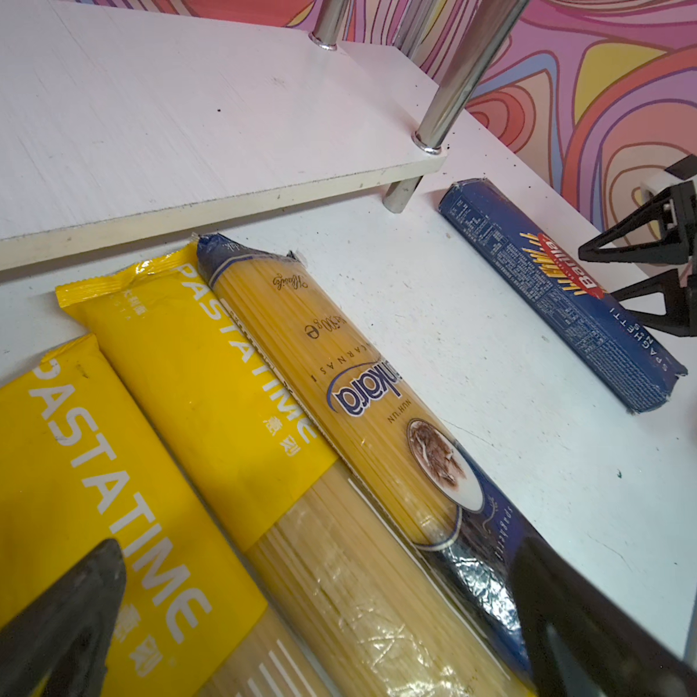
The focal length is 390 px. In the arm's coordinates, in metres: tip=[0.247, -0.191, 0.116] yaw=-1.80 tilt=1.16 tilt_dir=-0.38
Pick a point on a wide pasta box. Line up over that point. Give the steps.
Wide pasta box: pixel (585, 315)
Where the gripper would land: (240, 609)
Error right in the picture ≈ 0.302 m
Error up in the picture ≈ 0.230 m
Picture right, in the arm's axes = (cos(yaw), sin(yaw)) = (cos(-1.80), sin(-1.80)) = (-0.227, -0.974)
Picture up, in the arm's axes = (-sin(yaw), cos(yaw)) = (0.974, -0.227)
Move = error right · picture right + error up · picture up = 0.302 · (-0.227, -0.974) + 0.230 · (0.974, -0.227) = (0.155, -0.346) m
New position = tip + move = (0.247, -0.191) + (0.155, -0.346) = (0.402, -0.537) m
Distance to move = √(0.155² + (-0.346)²) = 0.379 m
Lined up before the move (within 0.02 m)? 0.379 ≥ 0.02, so no
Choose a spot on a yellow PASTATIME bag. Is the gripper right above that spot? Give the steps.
Yellow PASTATIME bag: pixel (46, 470)
Where the gripper would land: (240, 609)
Error right in the picture ≈ -0.084 m
Error up in the picture ≈ 0.041 m
Picture right, in the arm's axes = (cos(yaw), sin(yaw)) = (cos(-1.80), sin(-1.80)) = (-0.227, -0.974)
Picture up, in the arm's axes = (-sin(yaw), cos(yaw)) = (0.974, -0.227)
Move = error right · picture right + error up · picture up = -0.084 · (-0.227, -0.974) + 0.041 · (0.974, -0.227) = (0.059, 0.073) m
New position = tip + move = (0.247, -0.191) + (0.059, 0.073) = (0.306, -0.118) m
Distance to move = √(0.059² + 0.073²) = 0.094 m
Lined up (within 0.02 m)? 0.094 ≥ 0.02, so no
